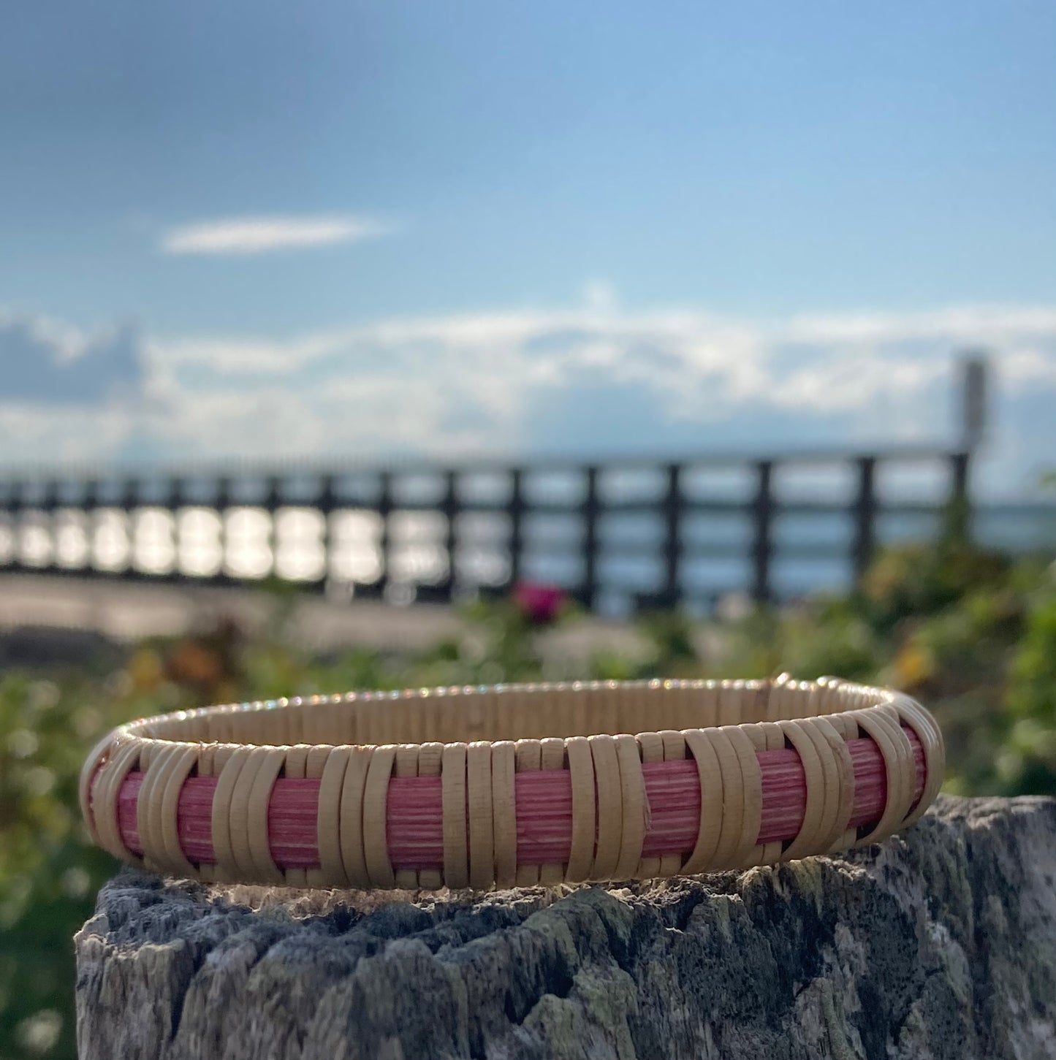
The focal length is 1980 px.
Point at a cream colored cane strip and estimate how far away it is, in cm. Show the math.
Location: (529, 765)
Endpoints: (527, 886), (530, 740)
Apparent size = √((530 - 527)² + (886 - 740)²) = 146 px
True size ≈ 1.2 cm
Distance from the camera = focal length · true size / apparent size = 1980 · 1.2 / 146 = 16.3 cm
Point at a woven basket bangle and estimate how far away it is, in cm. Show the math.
Location: (513, 779)
Endpoints: (80, 798), (940, 766)
Apparent size = √((940 - 80)² + (798 - 766)²) = 861 px
True size ≈ 7.0 cm
Distance from the camera = focal length · true size / apparent size = 1980 · 7.0 / 861 = 16.1 cm
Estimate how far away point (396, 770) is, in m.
0.159
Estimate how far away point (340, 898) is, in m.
0.165
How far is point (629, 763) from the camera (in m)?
0.159
